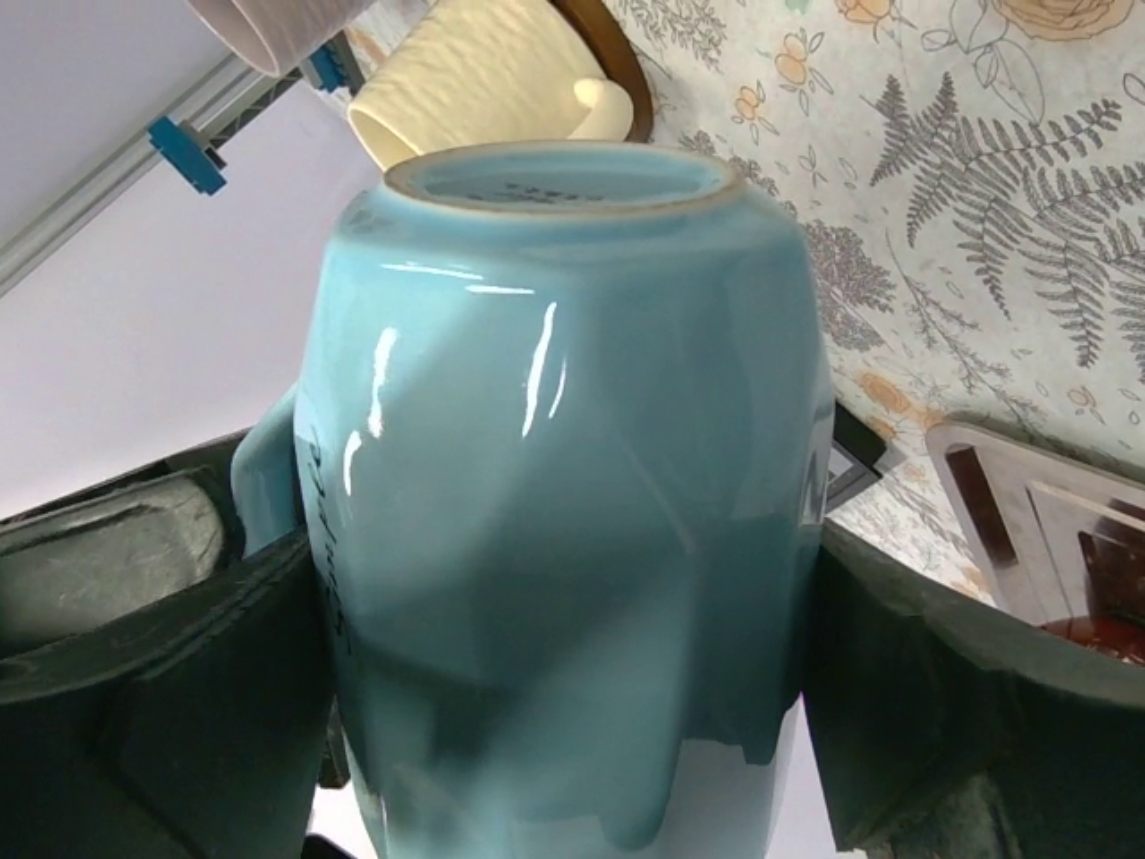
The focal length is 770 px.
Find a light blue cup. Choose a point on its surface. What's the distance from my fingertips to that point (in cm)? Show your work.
Where the fingertips would meet: at (584, 534), depth ≈ 14.9 cm
Light blue cup: at (557, 407), depth ≈ 8.0 cm
Forward = object depth - fingertip depth = 8.0 - 14.9 = -6.9 cm
Right of the fingertips ≈ -0.2 cm
Down from the fingertips ≈ -2.2 cm
Distance = sqrt(forward^2 + right^2 + down^2) = sqrt((-6.9)^2 + (-0.2)^2 + (-2.2)^2) = 7.2 cm
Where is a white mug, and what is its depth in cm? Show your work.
Pixel: (489, 79)
Edges: (361, 91), (597, 61)
Size in the image = sqrt((597 - 361)^2 + (91 - 61)^2) = 238 px
True size ≈ 9.8 cm
Depth = focal length * true size / size in the image = 770 * 9.8 / 238 = 31.7 cm
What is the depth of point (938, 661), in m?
0.087
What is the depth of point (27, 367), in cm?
78.9
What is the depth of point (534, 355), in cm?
7.8
